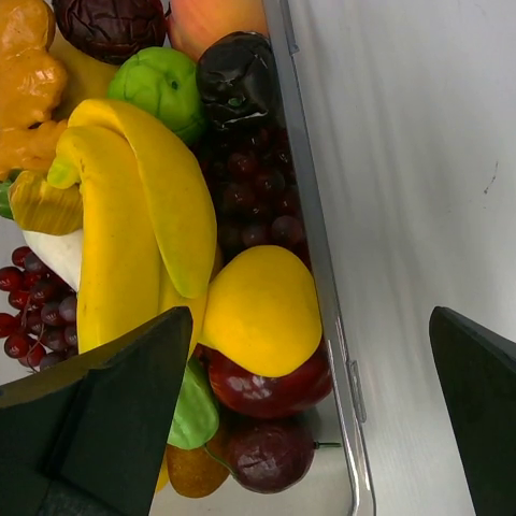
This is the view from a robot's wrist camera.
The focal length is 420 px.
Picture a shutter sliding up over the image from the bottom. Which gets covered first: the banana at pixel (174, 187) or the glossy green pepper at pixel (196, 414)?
The glossy green pepper
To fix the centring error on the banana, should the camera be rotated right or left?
Left
